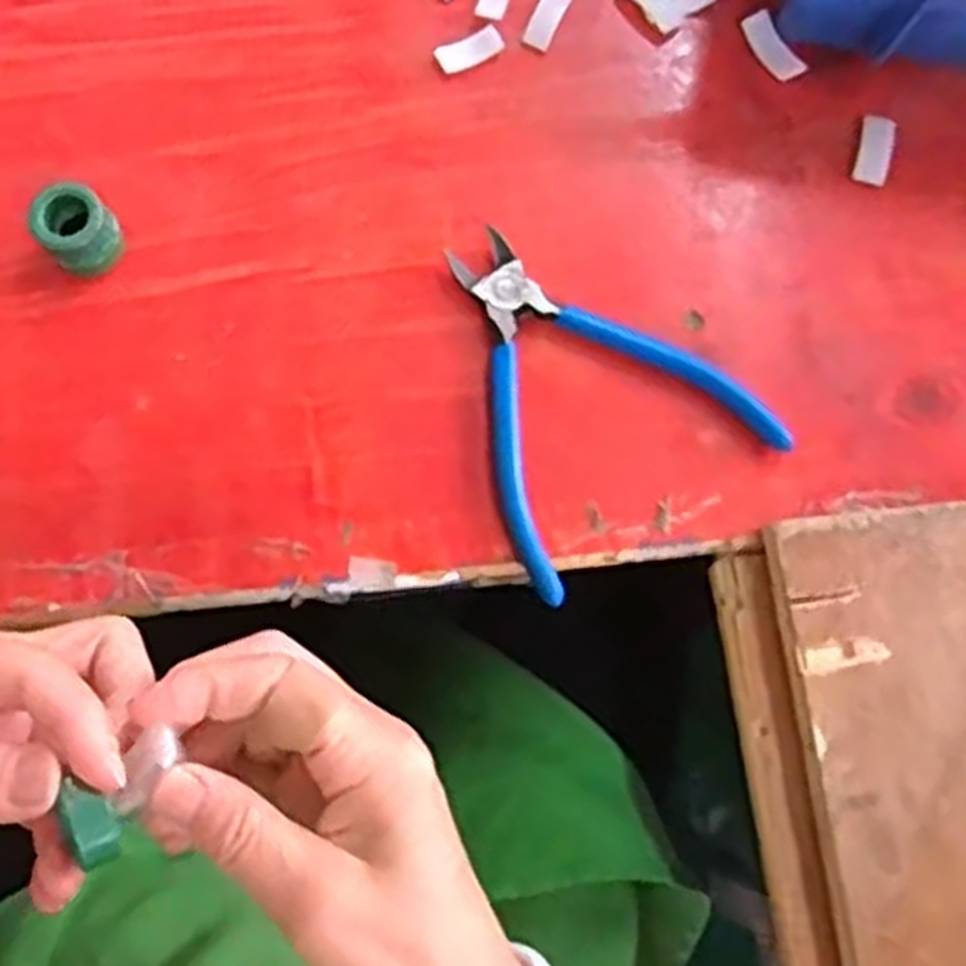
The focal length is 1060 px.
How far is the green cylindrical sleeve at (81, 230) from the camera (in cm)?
44.8
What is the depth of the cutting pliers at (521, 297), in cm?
43.1
